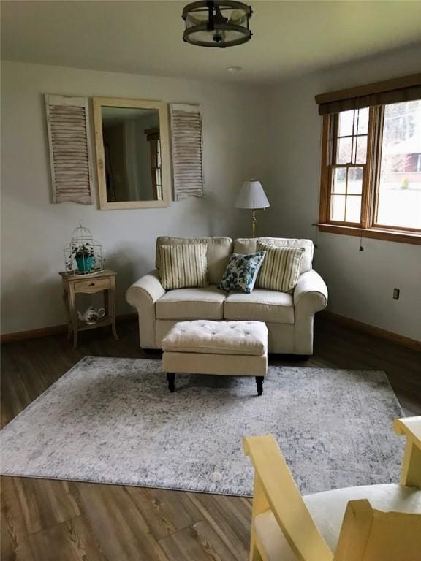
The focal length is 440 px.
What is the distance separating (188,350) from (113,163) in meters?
2.28

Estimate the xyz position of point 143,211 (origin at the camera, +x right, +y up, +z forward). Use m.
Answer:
(-0.70, 0.72, 4.61)

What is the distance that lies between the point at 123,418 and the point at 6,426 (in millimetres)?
711

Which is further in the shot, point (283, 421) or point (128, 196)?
point (128, 196)

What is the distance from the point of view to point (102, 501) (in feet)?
6.80

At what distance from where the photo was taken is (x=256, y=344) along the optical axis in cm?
289

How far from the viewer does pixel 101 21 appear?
110 inches

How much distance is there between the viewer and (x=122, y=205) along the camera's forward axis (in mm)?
4461

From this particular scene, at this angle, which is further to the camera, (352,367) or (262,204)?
(262,204)

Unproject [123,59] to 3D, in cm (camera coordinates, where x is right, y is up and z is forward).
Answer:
(-73, 188, 373)

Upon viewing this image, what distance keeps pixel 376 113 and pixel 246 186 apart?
53.9 inches

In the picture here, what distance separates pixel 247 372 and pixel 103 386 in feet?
3.48

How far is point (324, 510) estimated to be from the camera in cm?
127

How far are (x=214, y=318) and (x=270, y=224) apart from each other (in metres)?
2.17

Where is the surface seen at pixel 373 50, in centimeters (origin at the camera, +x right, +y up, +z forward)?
(134, 188, 360)

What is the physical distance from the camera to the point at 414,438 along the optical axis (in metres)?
1.35

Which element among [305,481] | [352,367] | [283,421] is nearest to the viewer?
[305,481]

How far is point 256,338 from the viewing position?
9.65 feet

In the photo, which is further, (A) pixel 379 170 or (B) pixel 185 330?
(A) pixel 379 170

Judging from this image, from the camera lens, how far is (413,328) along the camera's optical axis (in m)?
3.82

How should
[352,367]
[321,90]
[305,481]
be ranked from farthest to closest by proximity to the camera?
[321,90], [352,367], [305,481]

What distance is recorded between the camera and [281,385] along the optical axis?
317 cm

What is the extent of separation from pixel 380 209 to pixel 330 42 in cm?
153
